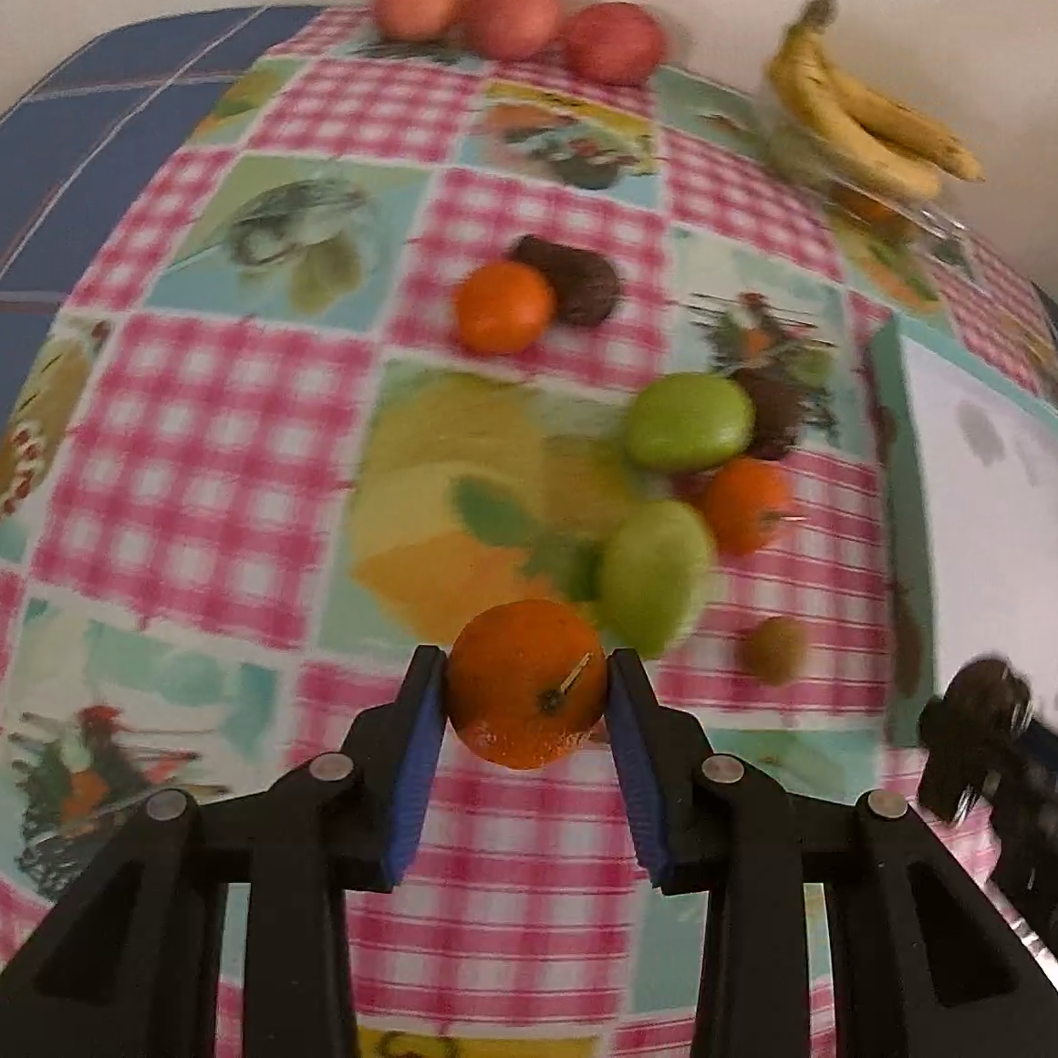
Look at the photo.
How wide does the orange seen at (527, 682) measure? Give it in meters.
about 0.031 m

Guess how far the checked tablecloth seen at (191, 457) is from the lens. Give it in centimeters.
about 18.4 cm

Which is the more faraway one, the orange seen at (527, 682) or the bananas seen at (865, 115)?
the bananas

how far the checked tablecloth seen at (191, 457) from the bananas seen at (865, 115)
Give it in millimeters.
about 474 mm

